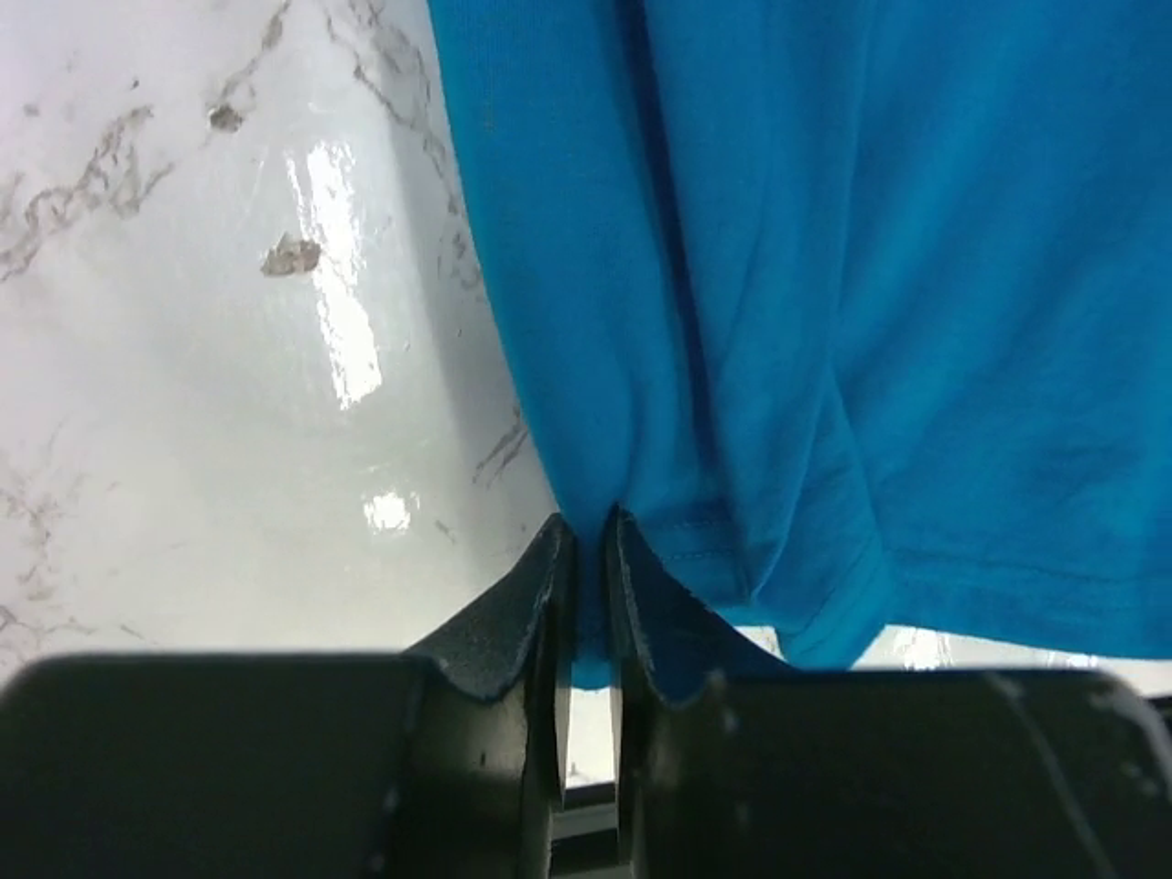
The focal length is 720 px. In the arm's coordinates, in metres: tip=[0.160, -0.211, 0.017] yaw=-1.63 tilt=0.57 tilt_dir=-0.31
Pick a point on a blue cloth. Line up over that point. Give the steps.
Blue cloth: pixel (828, 257)
Going straight down, the gripper lands at: (587, 531)
Error right in the picture ≈ 0.047 m
Error up in the picture ≈ 0.055 m
Picture right, in the arm's axes = (cos(yaw), sin(yaw)) = (cos(-1.63), sin(-1.63)) = (-0.059, -0.998)
Picture up, in the arm's axes = (-sin(yaw), cos(yaw)) = (0.998, -0.059)
Move = error right * picture right + error up * picture up = 0.047 * (-0.059, -0.998) + 0.055 * (0.998, -0.059) = (0.052, -0.050) m
Goal = tip + move = (0.160, -0.211) + (0.052, -0.050) = (0.212, -0.261) m
Distance to move = sqrt(0.052^2 + (-0.050)^2) = 0.072 m
Lined up already (within 0.02 m)? 0.072 >= 0.02, so no
